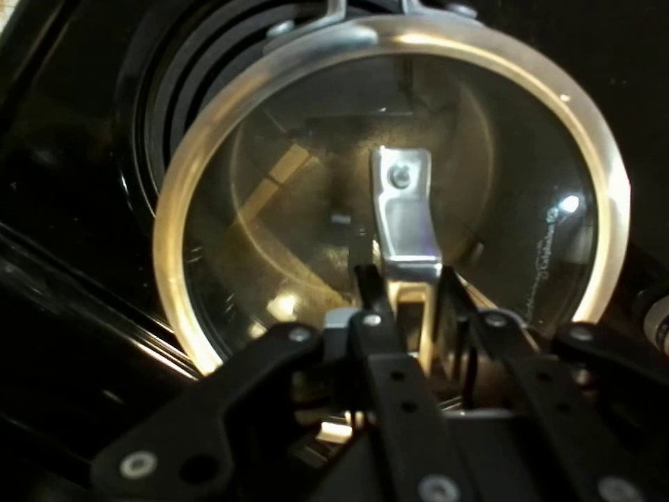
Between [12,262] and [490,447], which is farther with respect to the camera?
[12,262]

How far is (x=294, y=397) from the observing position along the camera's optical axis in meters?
0.12

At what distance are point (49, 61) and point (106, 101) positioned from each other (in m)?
0.03

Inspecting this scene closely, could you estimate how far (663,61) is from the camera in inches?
11.41

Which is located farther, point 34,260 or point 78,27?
point 34,260

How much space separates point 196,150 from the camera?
166 millimetres

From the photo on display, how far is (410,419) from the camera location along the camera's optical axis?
0.09 meters

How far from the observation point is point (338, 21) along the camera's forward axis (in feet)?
0.58

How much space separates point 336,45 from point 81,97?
0.634 feet

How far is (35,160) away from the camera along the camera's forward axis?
300 mm

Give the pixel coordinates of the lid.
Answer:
(313,125)

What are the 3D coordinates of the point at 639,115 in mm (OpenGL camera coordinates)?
(176, 78, -303)

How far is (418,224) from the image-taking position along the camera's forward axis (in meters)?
0.16

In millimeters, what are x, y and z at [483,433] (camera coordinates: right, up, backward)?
(27, -33, -93)

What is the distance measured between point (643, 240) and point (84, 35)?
0.36 metres

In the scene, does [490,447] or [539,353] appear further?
[539,353]

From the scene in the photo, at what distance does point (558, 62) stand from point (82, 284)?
322 mm

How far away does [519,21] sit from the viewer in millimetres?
278
